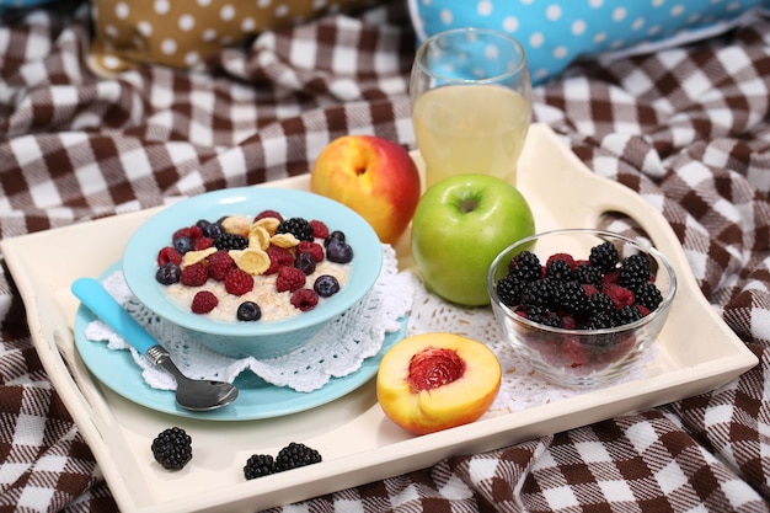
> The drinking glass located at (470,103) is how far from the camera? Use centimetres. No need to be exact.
99
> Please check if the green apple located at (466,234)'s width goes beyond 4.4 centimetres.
yes
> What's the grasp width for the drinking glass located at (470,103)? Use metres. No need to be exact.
0.08
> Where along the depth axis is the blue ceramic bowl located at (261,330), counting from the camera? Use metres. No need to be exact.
0.84
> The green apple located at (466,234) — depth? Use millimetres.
917
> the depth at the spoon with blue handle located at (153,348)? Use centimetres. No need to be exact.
88
